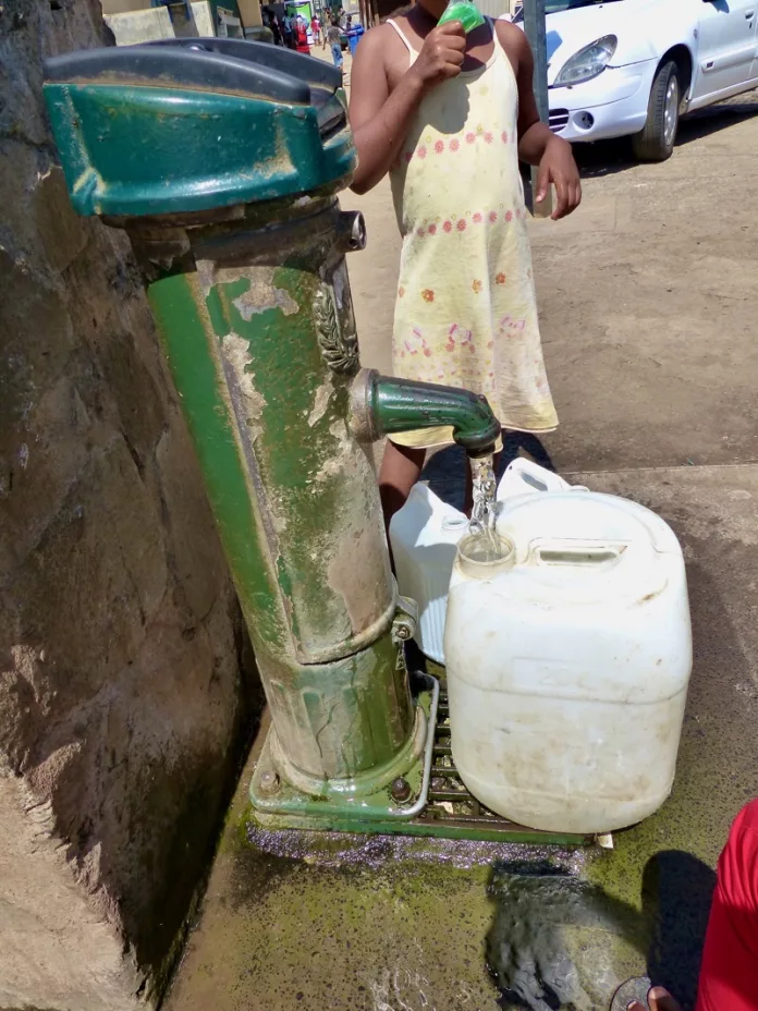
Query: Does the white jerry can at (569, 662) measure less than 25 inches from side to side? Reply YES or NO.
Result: YES.
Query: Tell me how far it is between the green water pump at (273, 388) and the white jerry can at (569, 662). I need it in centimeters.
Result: 42.6 centimeters.
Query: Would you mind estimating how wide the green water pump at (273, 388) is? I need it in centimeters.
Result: 29.6 centimeters.
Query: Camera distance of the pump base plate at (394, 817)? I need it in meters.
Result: 1.305 meters.
